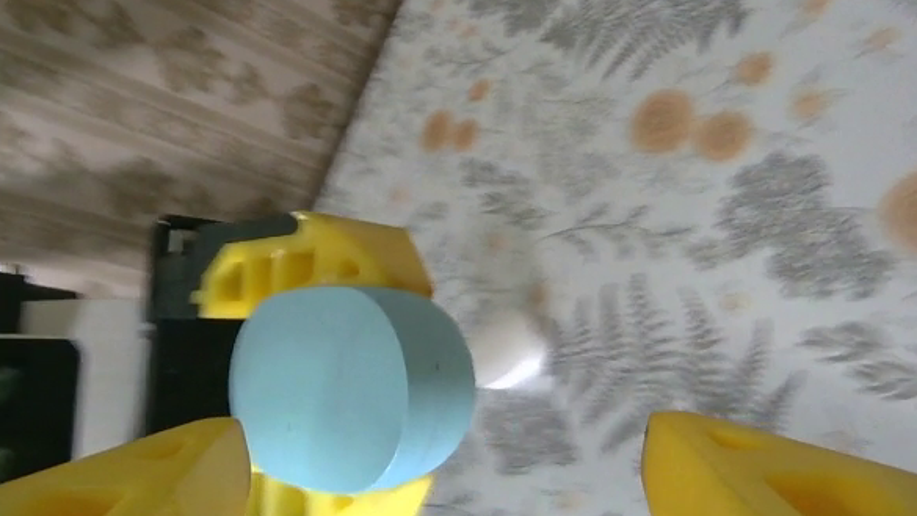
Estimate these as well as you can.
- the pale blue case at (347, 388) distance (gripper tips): 0.028 metres
